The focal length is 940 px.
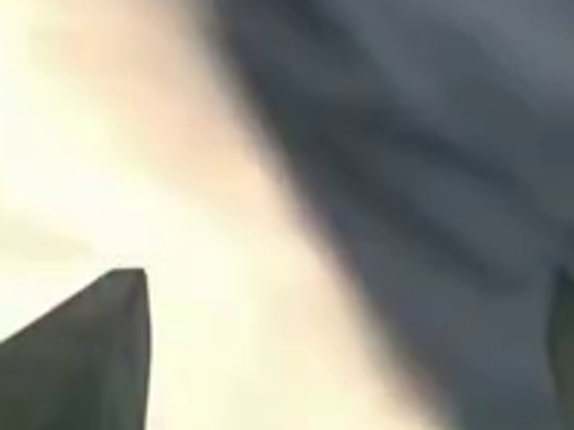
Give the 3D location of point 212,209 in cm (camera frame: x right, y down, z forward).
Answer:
(-1.6, -0.1, 20.2)

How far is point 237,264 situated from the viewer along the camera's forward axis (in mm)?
202

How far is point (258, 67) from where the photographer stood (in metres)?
0.205

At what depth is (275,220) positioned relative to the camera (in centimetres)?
20.6

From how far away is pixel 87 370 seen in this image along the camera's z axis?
0.261ft

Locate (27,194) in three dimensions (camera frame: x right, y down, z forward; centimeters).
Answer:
(-5.3, -0.4, 18.9)

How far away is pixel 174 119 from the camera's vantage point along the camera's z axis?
20.3cm

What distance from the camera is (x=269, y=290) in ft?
0.666

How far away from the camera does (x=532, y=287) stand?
20.4 centimetres

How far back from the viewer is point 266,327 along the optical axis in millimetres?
201

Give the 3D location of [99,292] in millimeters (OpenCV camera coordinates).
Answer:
(-20, 8, 98)

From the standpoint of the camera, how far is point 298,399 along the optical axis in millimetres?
200
